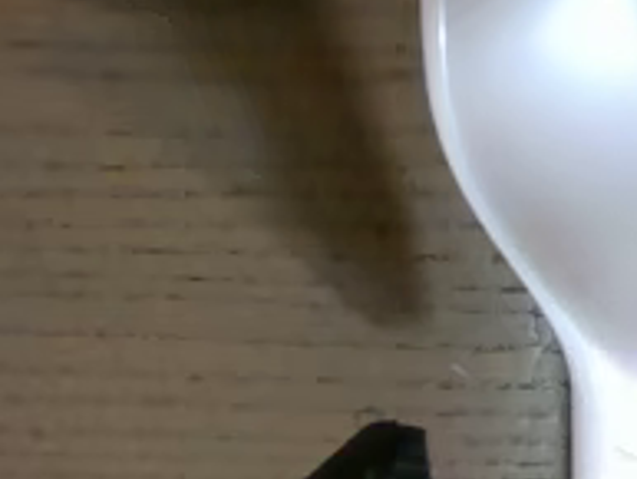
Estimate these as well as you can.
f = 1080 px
**Question:** distance camera pixel <301, 272>
A) 3.2 centimetres
B) 10.6 centimetres
C) 5.9 centimetres
D) 1.8 centimetres
**Answer:** B

**Question:** In this picture, how far from the camera is pixel <11, 351>?
A) 115.2 centimetres
B) 12.0 centimetres
C) 25.6 centimetres
D) 54.3 centimetres
**Answer:** B

**Question:** How much deeper does pixel <21, 447> sit in the image than pixel <344, 226>?
A) 5.6 centimetres
B) 2.9 centimetres
**Answer:** B

**Question:** Can you tell me whether pixel <569, 140> or pixel <338, 236> is closer to the camera?
A) pixel <569, 140>
B) pixel <338, 236>
**Answer:** A

